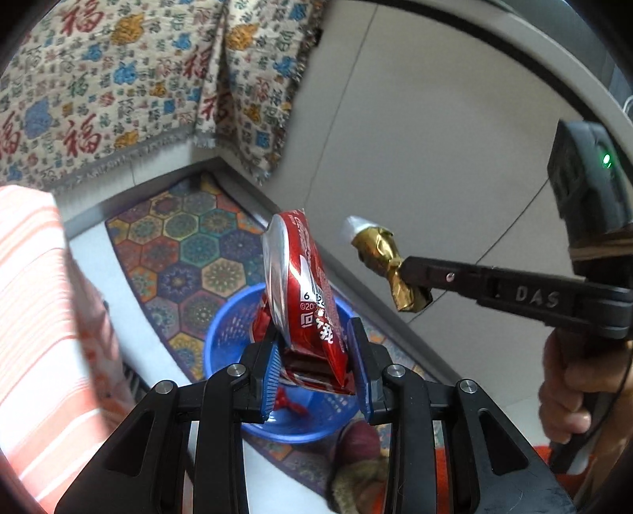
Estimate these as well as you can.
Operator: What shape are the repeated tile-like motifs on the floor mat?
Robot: The repeated motifs on the floor mat are hexagonal.
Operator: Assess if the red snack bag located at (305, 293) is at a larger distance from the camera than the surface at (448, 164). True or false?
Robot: False.
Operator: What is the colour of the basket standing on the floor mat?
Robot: The basket is blue.
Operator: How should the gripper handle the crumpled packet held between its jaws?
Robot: The gripper should hold the packet with steady, gentle pressure so that it neither slips nor is crushed further.
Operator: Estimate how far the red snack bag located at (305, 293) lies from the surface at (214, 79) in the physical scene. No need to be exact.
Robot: About 737 millimeters.
